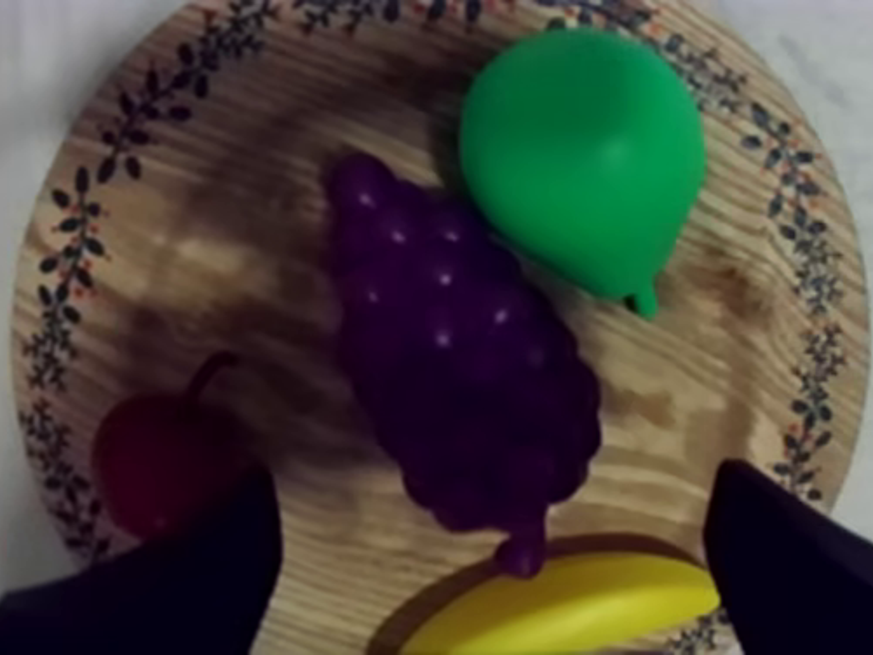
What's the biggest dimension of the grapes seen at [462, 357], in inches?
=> roughly 4.7 inches
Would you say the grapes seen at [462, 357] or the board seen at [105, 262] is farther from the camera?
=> the board
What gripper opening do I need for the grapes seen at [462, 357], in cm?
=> roughly 6.1 centimeters
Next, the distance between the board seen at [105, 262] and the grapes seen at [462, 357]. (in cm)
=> roughly 13.1 centimeters
